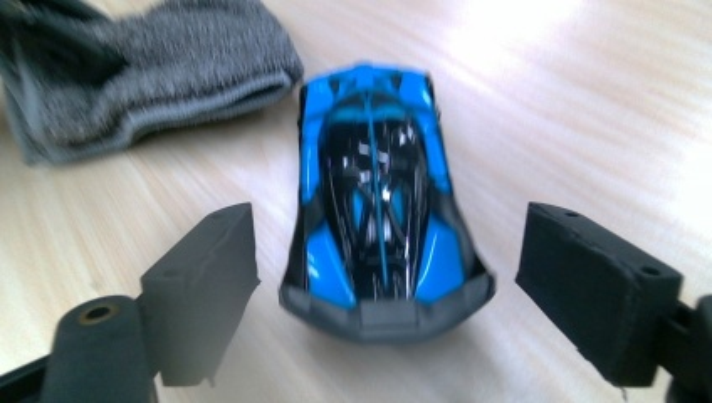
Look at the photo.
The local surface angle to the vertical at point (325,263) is 80 degrees.
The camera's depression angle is 57 degrees.
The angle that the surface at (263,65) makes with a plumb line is 81 degrees.
